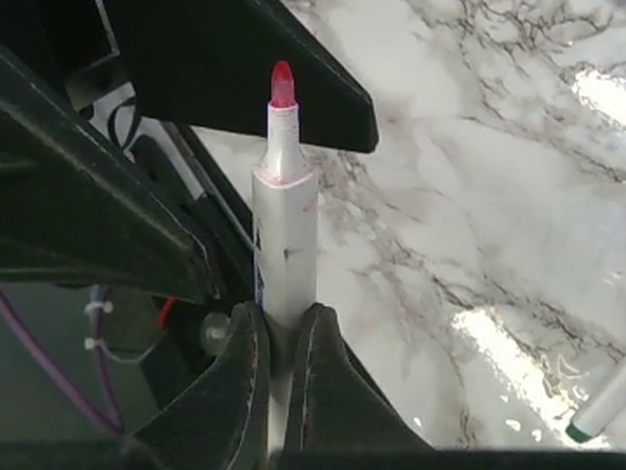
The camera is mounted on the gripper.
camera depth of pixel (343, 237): 424 mm.
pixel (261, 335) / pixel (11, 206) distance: 52 mm.
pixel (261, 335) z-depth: 122 mm.
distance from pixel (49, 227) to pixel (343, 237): 308 mm.
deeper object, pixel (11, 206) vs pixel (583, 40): Pixel (583, 40).
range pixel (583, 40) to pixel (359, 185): 151 mm.
